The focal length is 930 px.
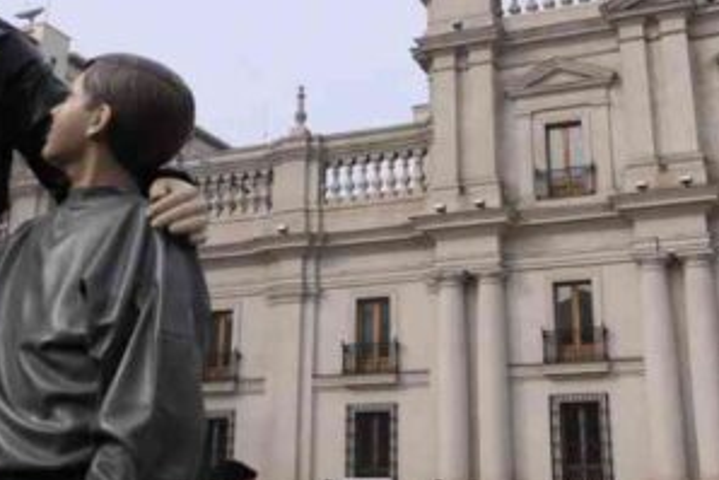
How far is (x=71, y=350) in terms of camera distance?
1.72 metres

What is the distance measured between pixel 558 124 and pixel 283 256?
21.3 feet

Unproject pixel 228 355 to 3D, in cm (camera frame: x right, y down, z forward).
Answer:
(-281, 245, 2081)

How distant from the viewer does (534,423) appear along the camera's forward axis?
1757cm

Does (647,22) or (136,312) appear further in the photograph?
(647,22)

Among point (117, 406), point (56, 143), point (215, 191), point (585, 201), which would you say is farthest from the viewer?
point (215, 191)

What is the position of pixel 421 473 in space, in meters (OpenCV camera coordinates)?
(1.21, 4.41, 18.38)

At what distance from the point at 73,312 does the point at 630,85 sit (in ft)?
58.0

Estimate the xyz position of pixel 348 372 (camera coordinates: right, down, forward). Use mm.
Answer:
(-189, 2632, 19294)

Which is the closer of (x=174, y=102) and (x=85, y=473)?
(x=85, y=473)

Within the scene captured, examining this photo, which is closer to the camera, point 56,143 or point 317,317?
point 56,143

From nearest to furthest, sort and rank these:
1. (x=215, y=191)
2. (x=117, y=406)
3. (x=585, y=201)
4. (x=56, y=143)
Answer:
(x=117, y=406) → (x=56, y=143) → (x=585, y=201) → (x=215, y=191)

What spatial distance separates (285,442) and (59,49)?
1275 cm

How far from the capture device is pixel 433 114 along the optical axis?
64.4 feet

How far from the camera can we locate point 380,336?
19.6 m

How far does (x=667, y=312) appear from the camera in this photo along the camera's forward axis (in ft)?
54.7

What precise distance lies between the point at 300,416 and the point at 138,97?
18.0 metres

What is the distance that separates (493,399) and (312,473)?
4.15 metres

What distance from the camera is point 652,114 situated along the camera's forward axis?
17790 mm

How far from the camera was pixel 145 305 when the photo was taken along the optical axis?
169 cm

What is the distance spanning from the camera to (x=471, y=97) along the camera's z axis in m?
19.4

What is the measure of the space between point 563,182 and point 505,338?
3353mm

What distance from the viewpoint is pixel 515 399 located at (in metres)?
17.8
